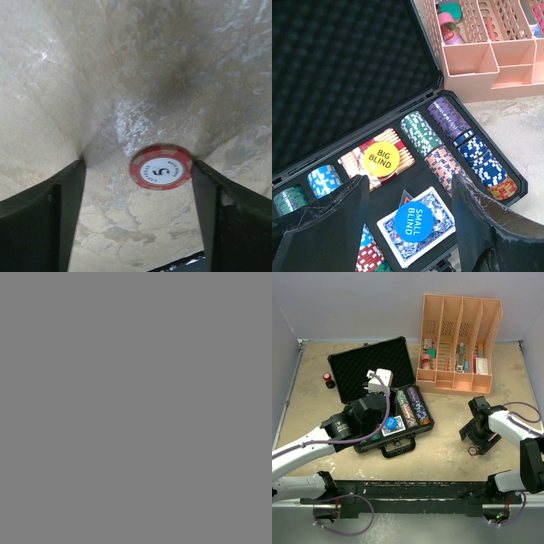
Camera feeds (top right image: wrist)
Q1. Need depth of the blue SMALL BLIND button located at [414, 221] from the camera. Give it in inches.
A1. 12.0 in

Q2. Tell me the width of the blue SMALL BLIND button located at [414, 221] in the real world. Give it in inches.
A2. 2.0 in

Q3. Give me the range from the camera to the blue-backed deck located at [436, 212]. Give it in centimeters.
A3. 32.6 cm

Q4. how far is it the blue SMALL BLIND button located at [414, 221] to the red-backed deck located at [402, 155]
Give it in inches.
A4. 3.7 in

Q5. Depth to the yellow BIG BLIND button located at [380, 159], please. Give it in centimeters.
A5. 33.4 cm

